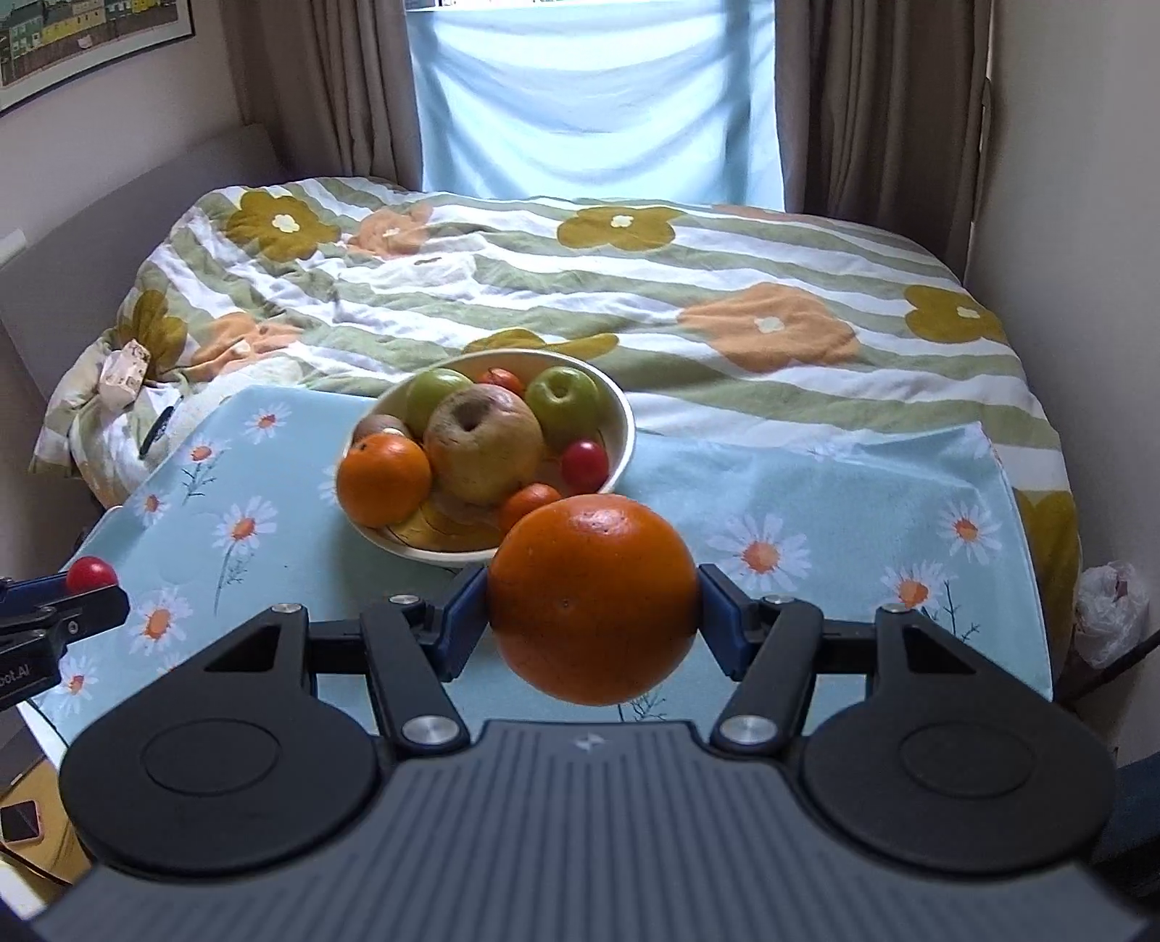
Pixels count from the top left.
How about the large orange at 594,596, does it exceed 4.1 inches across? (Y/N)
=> N
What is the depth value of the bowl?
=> The camera is 13.5 inches from the bowl.
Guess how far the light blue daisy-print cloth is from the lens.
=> Approximately 13.4 inches.
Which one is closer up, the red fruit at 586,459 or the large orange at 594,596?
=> The large orange, it seems.
